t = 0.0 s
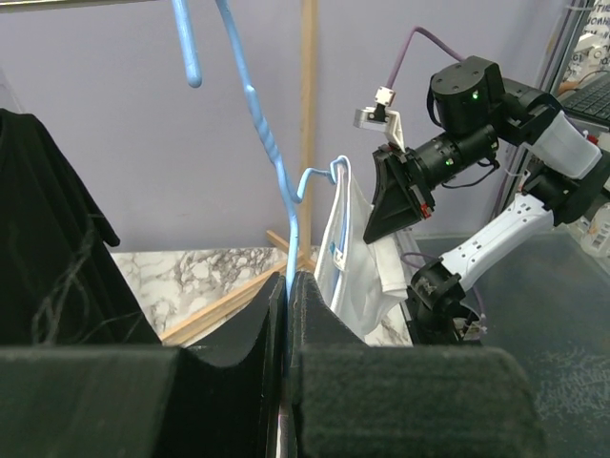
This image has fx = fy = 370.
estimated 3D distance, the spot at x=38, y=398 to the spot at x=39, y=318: 16 inches
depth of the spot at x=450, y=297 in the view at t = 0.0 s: 25 inches
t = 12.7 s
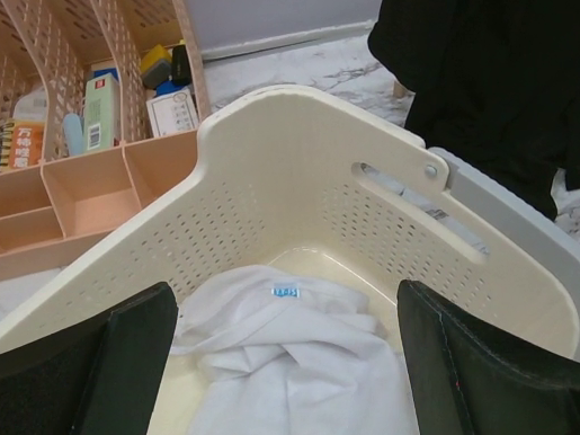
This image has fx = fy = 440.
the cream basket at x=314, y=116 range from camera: 12 inches
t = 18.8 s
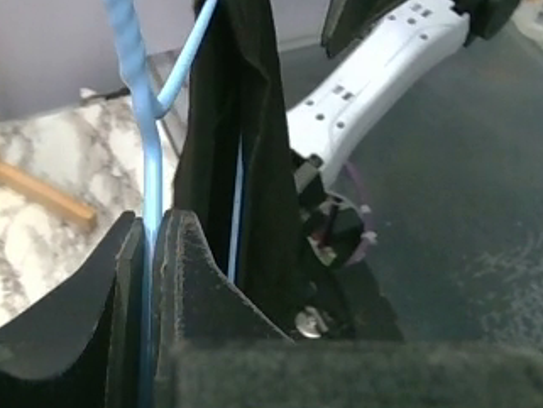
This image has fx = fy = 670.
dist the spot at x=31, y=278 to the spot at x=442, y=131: 19 inches
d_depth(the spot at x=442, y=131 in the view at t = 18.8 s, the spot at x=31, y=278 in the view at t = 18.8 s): 7 inches
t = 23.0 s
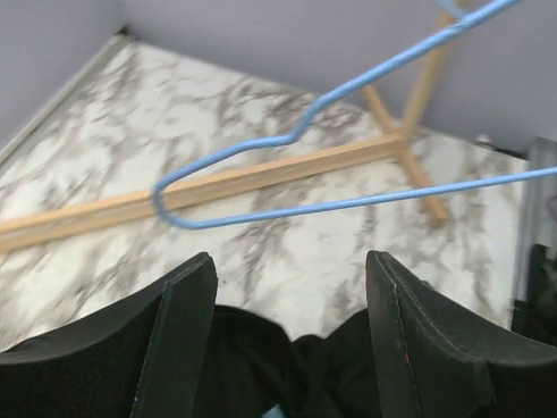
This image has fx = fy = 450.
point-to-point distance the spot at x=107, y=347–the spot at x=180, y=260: 20 inches
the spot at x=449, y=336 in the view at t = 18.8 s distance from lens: 25 inches
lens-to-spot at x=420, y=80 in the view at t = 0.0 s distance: 30 inches
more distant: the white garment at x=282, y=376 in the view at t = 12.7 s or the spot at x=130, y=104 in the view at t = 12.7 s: the spot at x=130, y=104 in the view at t = 12.7 s
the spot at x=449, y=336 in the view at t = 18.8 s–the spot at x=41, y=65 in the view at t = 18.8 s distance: 21 inches
